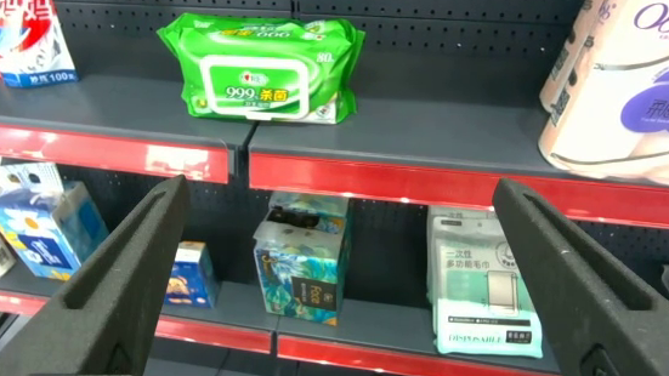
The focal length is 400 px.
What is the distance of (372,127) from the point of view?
0.471m

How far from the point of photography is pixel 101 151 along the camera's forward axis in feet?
1.471

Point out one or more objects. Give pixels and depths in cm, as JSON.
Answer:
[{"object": "green wipes pack", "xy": [256, 70], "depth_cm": 42.1}]

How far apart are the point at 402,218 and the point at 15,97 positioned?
658 millimetres

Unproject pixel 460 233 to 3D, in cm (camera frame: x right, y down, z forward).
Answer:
(22.6, 8.4, 72.0)

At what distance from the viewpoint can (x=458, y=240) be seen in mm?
717

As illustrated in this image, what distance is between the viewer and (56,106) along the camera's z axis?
481 mm

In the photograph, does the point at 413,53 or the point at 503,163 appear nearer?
the point at 503,163

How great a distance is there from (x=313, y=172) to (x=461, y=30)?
1.146 ft

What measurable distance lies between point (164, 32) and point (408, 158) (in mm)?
296

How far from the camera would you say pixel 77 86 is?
1.719 ft

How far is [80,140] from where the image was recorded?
1.468 feet

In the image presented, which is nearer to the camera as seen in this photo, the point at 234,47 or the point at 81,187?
the point at 234,47

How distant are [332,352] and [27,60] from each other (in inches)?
24.56

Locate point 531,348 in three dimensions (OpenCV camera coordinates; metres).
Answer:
(0.328, 0.270, 0.666)

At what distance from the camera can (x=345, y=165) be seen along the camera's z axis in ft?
1.402

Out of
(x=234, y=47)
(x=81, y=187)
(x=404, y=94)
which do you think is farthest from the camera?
(x=81, y=187)

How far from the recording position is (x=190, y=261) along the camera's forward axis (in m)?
0.618
